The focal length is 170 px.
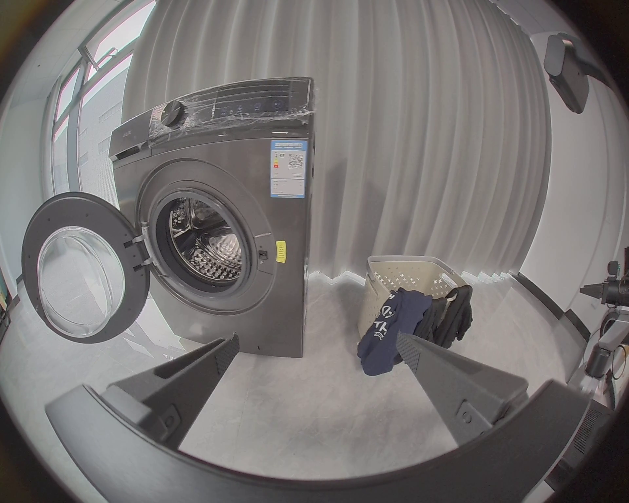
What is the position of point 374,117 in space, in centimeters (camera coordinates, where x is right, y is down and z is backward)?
(31.1, -69.4, -71.8)

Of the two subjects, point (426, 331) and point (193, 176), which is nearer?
point (193, 176)

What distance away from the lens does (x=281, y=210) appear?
34.0cm

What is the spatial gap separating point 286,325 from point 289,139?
48.8 centimetres

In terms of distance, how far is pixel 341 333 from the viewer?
0.736m

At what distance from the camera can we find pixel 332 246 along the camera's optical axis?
38.96 inches

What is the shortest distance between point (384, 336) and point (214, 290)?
1.760 ft

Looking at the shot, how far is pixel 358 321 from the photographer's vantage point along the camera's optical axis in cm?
73.9

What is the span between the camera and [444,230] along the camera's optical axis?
95.4 cm

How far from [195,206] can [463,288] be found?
110.9 centimetres

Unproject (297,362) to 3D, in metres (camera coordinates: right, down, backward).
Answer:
(-0.064, 0.436, -0.597)

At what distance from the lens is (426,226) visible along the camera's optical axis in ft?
3.119

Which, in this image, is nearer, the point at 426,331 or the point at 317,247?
the point at 426,331

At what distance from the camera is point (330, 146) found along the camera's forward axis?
0.785m

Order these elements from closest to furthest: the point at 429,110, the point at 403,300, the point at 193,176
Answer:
the point at 193,176 → the point at 403,300 → the point at 429,110

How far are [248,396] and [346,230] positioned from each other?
89.9 cm

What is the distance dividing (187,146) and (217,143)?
77 millimetres

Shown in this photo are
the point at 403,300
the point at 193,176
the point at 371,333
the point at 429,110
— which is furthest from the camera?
the point at 429,110

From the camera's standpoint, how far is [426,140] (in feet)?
2.263

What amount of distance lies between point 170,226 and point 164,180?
0.191 m

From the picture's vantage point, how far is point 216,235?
0.700 m

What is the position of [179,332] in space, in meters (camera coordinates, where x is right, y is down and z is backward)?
(-0.585, 0.352, -0.575)

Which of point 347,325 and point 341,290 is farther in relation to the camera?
point 341,290
